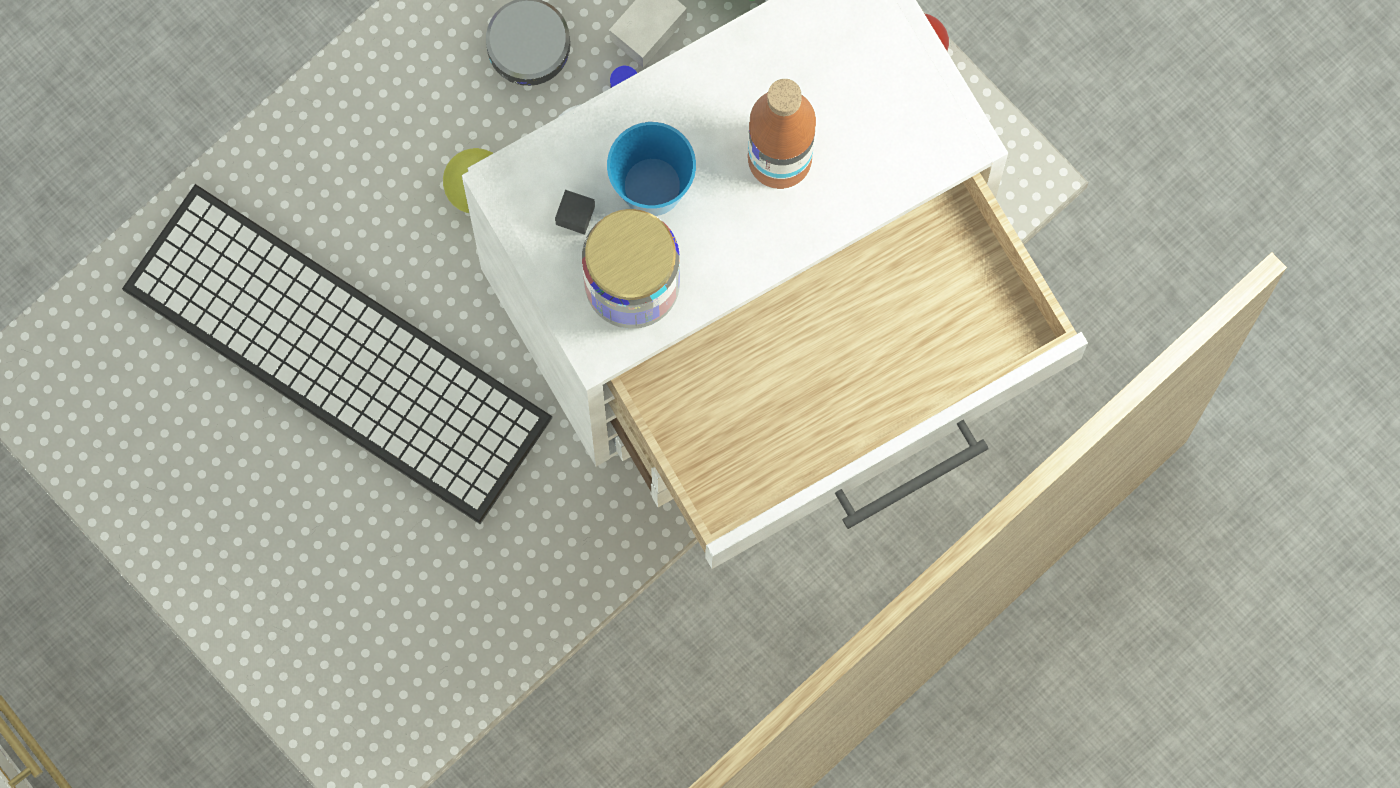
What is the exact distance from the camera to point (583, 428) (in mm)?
4605

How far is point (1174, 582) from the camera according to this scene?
209.35 inches

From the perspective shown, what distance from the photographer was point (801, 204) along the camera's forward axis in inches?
171.51

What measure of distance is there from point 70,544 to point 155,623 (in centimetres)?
13.3

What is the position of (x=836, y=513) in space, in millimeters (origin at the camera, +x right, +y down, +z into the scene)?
(154, 135, 5332)

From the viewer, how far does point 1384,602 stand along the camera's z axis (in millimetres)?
5313

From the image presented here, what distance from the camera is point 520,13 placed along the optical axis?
15.655 ft

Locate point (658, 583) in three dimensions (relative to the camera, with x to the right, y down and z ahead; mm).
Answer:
(-47, 214, 5317)

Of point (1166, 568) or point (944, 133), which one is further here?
point (1166, 568)

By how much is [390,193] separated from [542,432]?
29.2cm

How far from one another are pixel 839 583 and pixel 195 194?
96.4 centimetres

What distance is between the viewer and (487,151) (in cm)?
473.1

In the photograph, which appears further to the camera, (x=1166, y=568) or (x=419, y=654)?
(x=1166, y=568)

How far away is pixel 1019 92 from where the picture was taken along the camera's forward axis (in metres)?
5.42

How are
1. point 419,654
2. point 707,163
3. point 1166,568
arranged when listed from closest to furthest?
point 707,163 < point 419,654 < point 1166,568

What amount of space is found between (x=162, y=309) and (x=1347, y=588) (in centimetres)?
143.0

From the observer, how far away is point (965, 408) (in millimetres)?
4339

